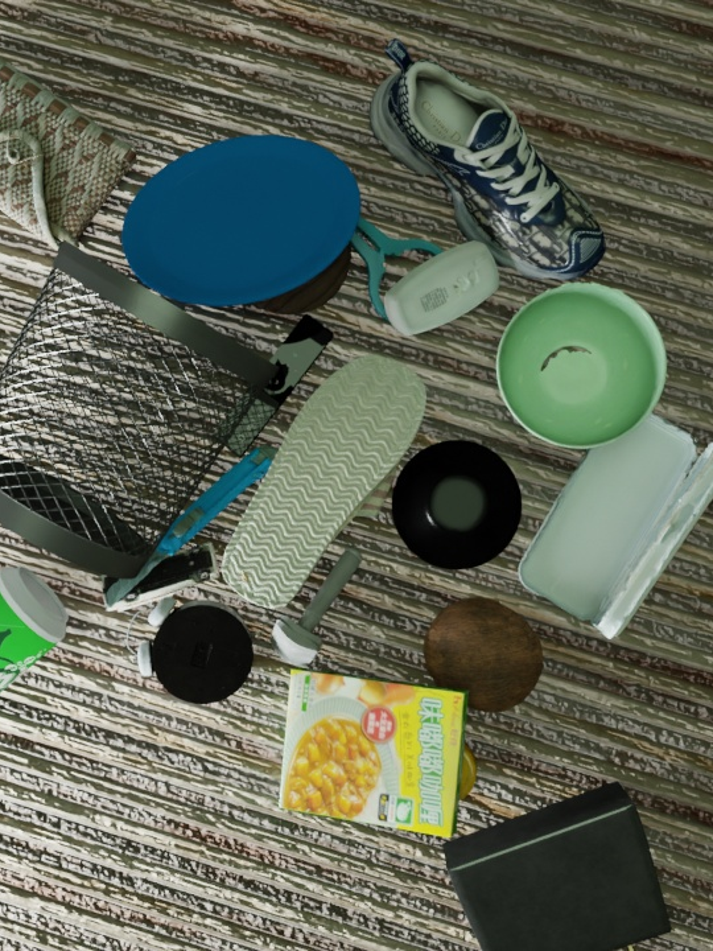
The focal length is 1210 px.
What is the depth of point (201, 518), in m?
1.138
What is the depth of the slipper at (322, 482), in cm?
114.1
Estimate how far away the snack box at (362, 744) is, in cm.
112.1
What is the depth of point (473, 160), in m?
1.052
